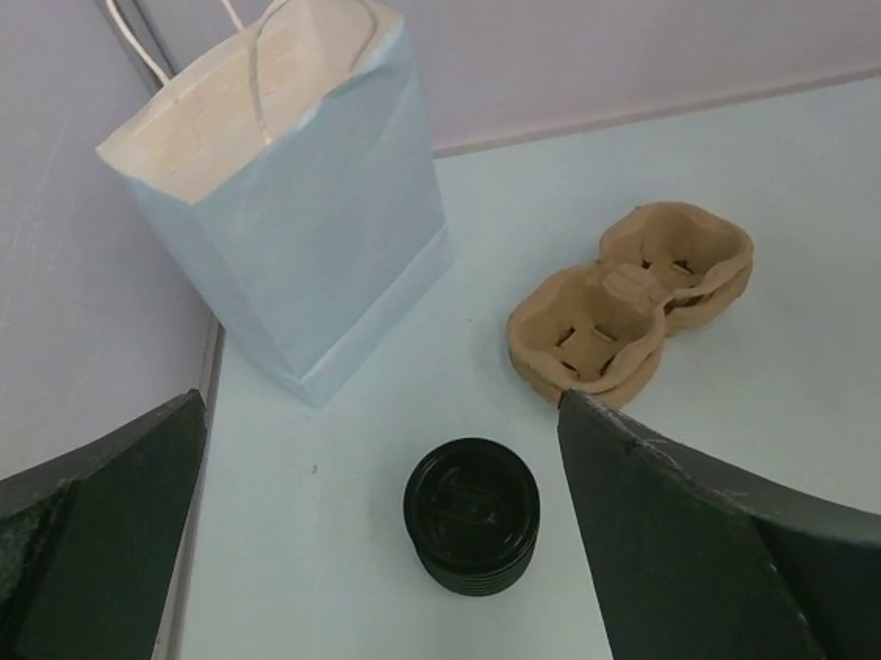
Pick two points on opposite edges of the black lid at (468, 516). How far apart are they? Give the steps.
Actual size ≈ 8.6 cm
Endpoints: (406, 516), (539, 516)
Size in the image = 539 − 406 = 133 px
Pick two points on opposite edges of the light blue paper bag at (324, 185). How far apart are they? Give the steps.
Actual size ≈ 28.9 cm
Endpoints: (190, 66), (433, 282)
Size in the image = √((433 − 190)² + (282 − 66)²) = 325 px
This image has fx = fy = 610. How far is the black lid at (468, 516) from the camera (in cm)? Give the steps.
Depth = focal length × actual size / size in the image = 610 × 8.6 / 133 = 39.4 cm
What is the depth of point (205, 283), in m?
0.456
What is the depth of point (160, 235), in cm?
43.2
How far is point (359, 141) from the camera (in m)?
0.433
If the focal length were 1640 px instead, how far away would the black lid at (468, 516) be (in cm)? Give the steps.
Depth = focal length × actual size / size in the image = 1640 × 8.6 / 133 = 106.0 cm
